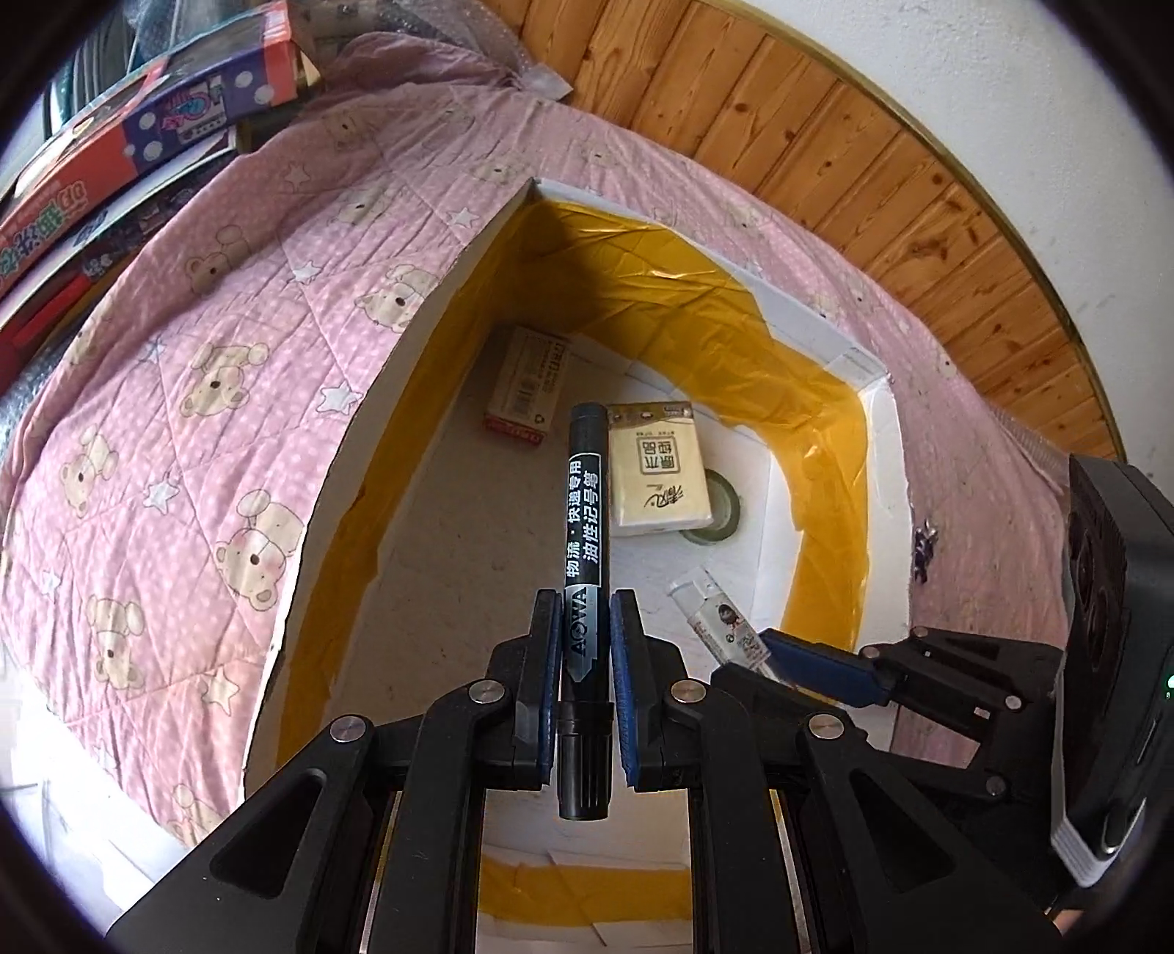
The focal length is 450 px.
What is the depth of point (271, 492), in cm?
20.9
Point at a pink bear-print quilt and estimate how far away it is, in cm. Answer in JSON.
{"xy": [250, 359], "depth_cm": 22.5}
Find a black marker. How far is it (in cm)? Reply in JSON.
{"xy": [585, 700], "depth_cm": 10.8}
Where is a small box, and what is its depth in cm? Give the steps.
Location: (532, 376)
Edges: (499, 375), (558, 395)
Span in pixels = √((558 - 499)² + (395 - 375)²) = 62 px
True span ≈ 3.7 cm
Distance = focal length · true span / span in pixels = 450 · 3.7 / 62 = 26.9 cm
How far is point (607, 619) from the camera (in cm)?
12.3
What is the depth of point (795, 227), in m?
0.452
